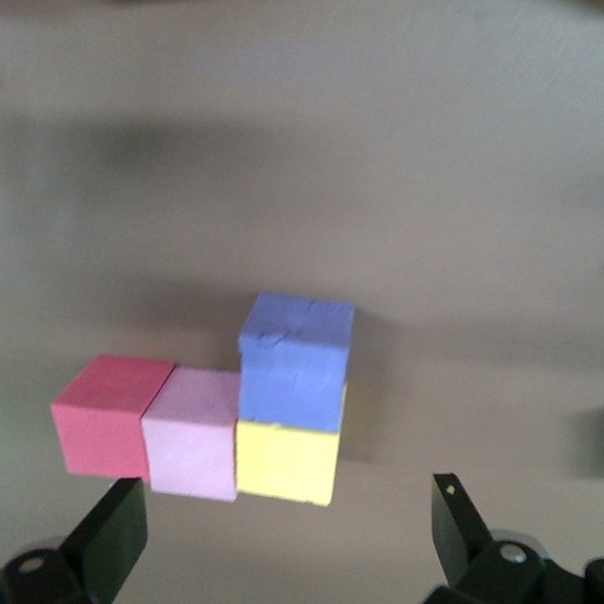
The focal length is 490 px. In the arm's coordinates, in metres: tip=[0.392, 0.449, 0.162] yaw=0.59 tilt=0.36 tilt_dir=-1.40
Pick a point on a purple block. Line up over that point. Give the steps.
Purple block: at (295, 360)
Where the gripper would land: (340, 288)
Offset right in the picture: about -0.019 m
Offset up in the picture: about -0.021 m
Picture right, in the arm's axes = (cos(yaw), sin(yaw)) = (cos(0.59), sin(0.59)) = (0.831, 0.556)
Picture up, in the arm's axes = (-sin(yaw), cos(yaw)) = (-0.556, 0.831)
Move = offset right * picture right + offset up * picture up = -0.019 * (0.831, 0.556) + (-0.021) * (-0.556, 0.831) = (-0.004, -0.028) m
Goal = tip + move = (0.392, 0.449) + (-0.004, -0.028) = (0.388, 0.421) m
Distance to move = sqrt((-0.004)^2 + (-0.028)^2) = 0.028 m
Lined up already (within 0.02 m)? 0.028 >= 0.02, so no
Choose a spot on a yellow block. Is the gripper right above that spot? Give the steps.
Yellow block: at (290, 462)
Where the gripper would land: (340, 288)
Offset right in the picture: about -0.025 m
Offset up in the picture: about -0.094 m
Picture right, in the arm's axes = (cos(yaw), sin(yaw)) = (cos(0.59), sin(0.59)) = (0.831, 0.556)
Picture up, in the arm's axes = (-sin(yaw), cos(yaw)) = (-0.556, 0.831)
Move = offset right * picture right + offset up * picture up = -0.025 * (0.831, 0.556) + (-0.094) * (-0.556, 0.831) = (0.031, -0.092) m
Goal = tip + move = (0.392, 0.449) + (0.031, -0.092) = (0.423, 0.357) m
Distance to move = sqrt(0.031^2 + (-0.092)^2) = 0.097 m
Lined up (within 0.02 m)? 0.097 >= 0.02, so no
